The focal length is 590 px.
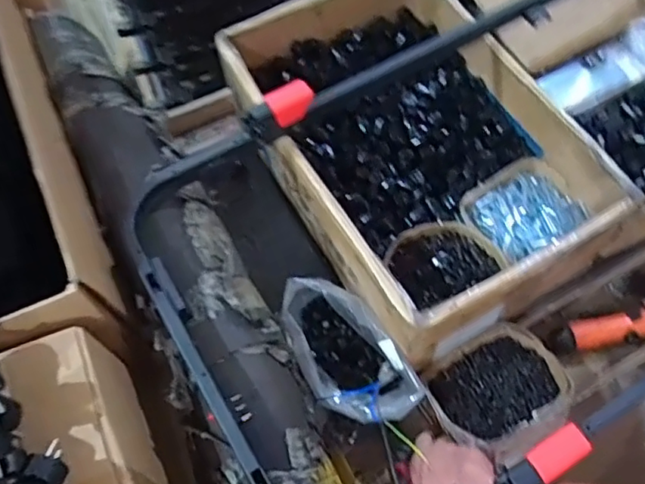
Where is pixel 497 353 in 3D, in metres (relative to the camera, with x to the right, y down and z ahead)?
(0.237, 0.151, 0.783)

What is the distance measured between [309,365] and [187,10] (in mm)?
1645

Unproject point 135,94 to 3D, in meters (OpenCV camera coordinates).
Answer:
(-0.264, -0.208, 0.867)

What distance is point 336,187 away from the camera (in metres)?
0.865

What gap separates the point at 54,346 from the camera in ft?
1.877

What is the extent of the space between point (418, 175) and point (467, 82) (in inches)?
7.57

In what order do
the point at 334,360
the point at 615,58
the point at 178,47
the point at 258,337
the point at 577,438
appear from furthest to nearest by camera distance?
the point at 178,47 → the point at 615,58 → the point at 334,360 → the point at 258,337 → the point at 577,438

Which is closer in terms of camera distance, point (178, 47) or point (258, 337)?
point (258, 337)

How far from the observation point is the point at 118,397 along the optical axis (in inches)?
23.16

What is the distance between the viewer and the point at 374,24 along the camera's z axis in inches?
39.88

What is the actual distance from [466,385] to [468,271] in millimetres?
150

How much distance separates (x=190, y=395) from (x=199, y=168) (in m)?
0.261

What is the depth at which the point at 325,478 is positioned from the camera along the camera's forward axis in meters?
0.582

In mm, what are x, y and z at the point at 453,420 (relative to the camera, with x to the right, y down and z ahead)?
(163, 222, 720)

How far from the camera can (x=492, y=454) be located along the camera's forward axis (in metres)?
0.676

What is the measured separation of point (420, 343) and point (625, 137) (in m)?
0.508

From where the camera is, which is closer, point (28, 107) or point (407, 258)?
point (28, 107)

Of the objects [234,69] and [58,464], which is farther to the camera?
[234,69]

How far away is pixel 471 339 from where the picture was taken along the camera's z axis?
779 millimetres

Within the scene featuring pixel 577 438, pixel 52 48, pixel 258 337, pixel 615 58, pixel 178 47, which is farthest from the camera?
pixel 178 47

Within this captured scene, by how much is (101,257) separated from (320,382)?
0.962 feet

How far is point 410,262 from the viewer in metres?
0.801

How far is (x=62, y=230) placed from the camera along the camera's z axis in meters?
0.606
